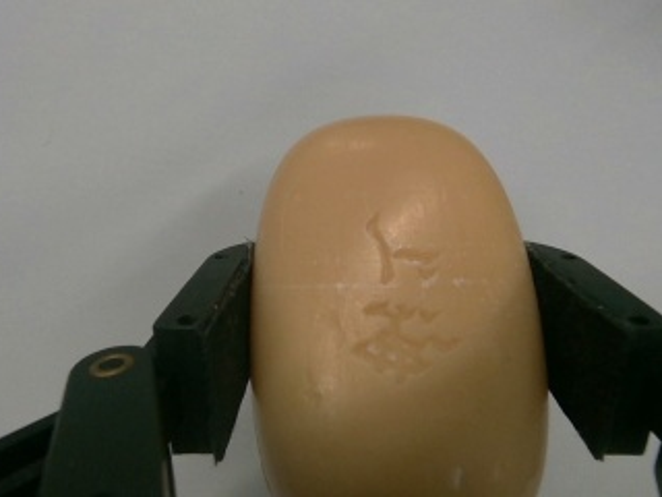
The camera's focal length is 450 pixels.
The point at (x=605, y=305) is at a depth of 7.2 cm.
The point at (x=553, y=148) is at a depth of 17.5 cm.
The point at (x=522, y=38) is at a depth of 20.0 cm.
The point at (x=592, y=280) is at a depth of 8.0 cm.
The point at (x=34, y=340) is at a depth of 14.5 cm.
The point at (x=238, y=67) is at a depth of 19.2 cm.
